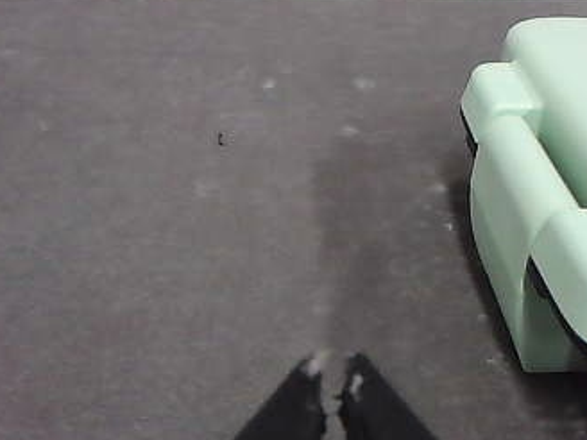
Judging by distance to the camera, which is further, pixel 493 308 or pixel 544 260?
pixel 493 308

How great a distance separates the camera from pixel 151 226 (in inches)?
15.41

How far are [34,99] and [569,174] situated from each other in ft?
1.129

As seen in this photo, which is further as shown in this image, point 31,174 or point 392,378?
point 31,174

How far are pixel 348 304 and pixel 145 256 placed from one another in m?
0.096

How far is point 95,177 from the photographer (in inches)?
16.95

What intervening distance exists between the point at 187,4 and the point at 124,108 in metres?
0.209

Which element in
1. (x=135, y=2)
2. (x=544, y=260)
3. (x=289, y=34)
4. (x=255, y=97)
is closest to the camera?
(x=544, y=260)

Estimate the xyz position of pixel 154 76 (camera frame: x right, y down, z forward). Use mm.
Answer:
(-93, -97, 548)

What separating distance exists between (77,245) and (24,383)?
87 mm

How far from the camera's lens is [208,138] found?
472 millimetres

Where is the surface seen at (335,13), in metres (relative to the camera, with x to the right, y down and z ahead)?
(0.035, -0.172, 0.668)

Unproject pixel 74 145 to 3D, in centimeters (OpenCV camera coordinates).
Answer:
(-12.2, -4.2, 46.0)

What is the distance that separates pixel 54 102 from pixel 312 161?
173mm

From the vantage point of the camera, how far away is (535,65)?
35.0 centimetres

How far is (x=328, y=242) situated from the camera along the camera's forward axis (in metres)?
0.384

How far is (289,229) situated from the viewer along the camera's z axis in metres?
0.392

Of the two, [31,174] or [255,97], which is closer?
[31,174]

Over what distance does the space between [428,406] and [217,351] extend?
8.3 cm

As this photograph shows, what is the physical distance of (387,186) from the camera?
0.427 m

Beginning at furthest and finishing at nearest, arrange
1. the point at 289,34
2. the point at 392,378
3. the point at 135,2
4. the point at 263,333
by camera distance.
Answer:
the point at 135,2 > the point at 289,34 > the point at 263,333 > the point at 392,378

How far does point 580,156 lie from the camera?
0.291 metres

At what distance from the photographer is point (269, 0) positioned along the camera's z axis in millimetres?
693
